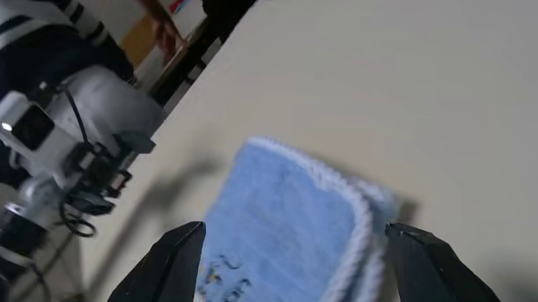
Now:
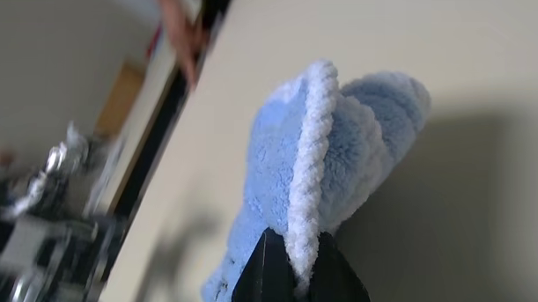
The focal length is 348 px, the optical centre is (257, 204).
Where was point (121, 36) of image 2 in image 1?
out of view
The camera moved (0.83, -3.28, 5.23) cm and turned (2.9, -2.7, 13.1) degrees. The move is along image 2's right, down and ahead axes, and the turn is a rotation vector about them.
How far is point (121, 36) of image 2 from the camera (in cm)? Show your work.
Match in image 1: out of view, so can't triangulate
Estimated depth ≈ 183.5 cm
